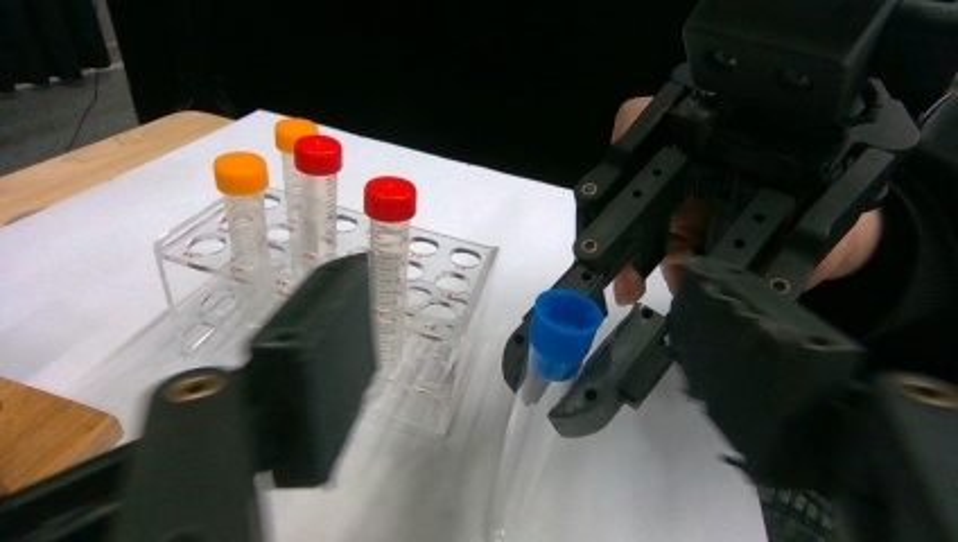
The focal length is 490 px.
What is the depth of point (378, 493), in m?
0.225
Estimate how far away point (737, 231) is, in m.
0.139
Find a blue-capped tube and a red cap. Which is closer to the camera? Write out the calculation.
Blue-capped tube: at (568, 312), depth ≈ 12.0 cm
Red cap: at (389, 190), depth ≈ 19.4 cm
Depths: 12.0 < 19.4
Closer: blue-capped tube
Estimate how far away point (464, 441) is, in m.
0.254
